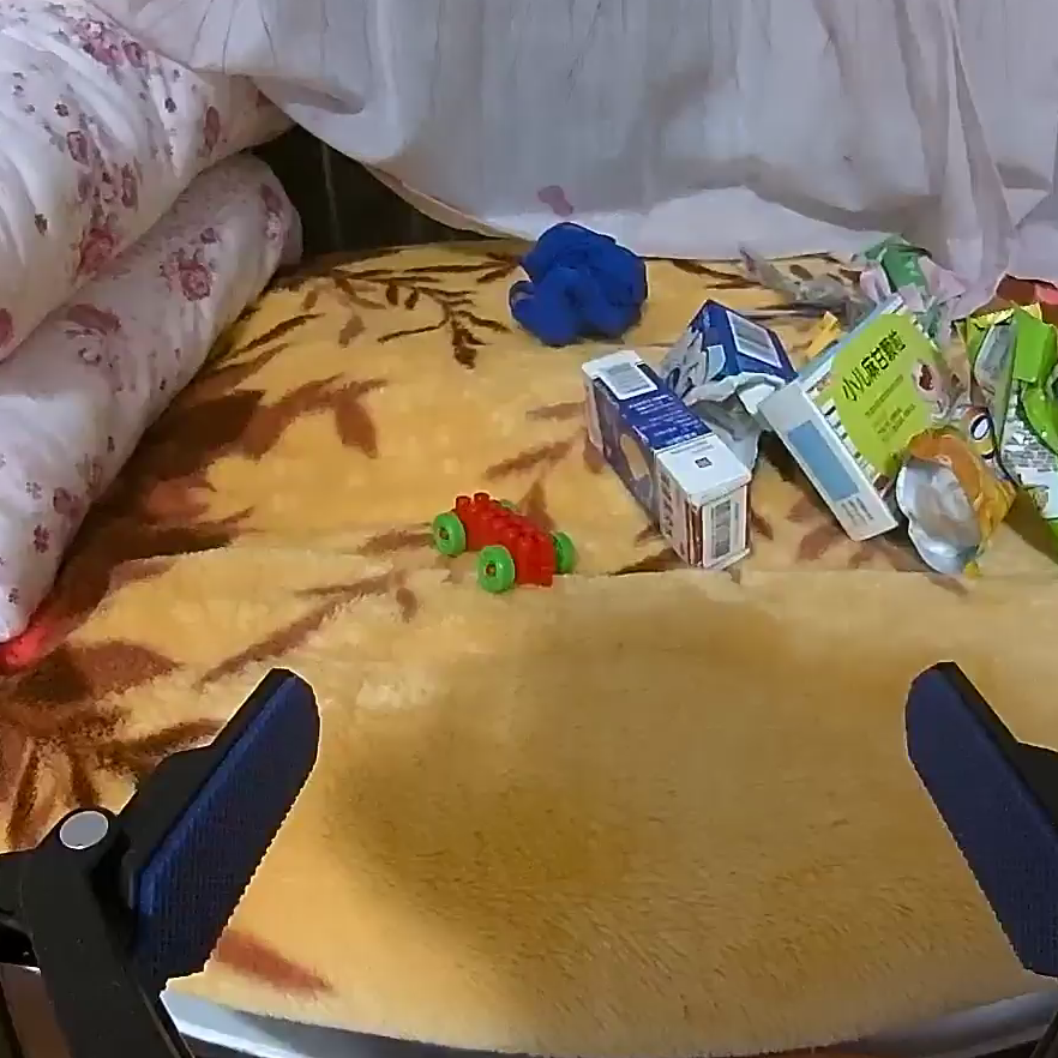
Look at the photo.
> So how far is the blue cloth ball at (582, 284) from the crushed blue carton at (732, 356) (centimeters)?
15.6 centimeters
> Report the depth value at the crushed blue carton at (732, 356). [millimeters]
367 millimeters
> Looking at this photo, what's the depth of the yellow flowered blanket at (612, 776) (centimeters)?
21.7 centimeters
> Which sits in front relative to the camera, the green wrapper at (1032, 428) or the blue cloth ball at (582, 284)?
The green wrapper
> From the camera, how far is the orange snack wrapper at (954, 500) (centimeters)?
29.8 centimeters
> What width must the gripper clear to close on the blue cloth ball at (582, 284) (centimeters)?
9.5 centimeters
